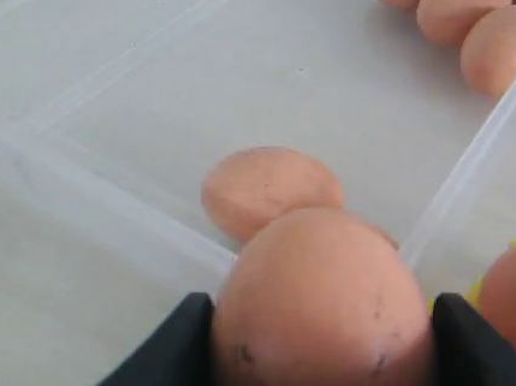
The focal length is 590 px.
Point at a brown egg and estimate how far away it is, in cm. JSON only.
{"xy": [325, 358], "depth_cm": 9.1}
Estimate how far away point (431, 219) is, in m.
0.199
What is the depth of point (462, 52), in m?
0.304
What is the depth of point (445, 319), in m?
0.107
